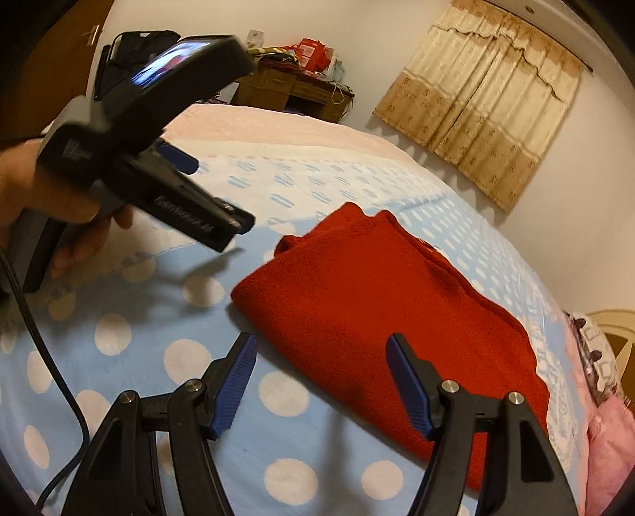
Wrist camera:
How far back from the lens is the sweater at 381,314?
Around 194 millimetres.
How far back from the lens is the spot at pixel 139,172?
Around 80 millimetres.
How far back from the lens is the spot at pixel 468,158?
Around 1604 millimetres.
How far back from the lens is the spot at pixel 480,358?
Around 206 millimetres.
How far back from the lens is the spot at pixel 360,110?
Around 2054 millimetres.
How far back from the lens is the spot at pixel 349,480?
Around 106 millimetres.
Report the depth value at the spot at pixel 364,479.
Around 108 millimetres.
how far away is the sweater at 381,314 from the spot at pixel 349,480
Around 130 millimetres.
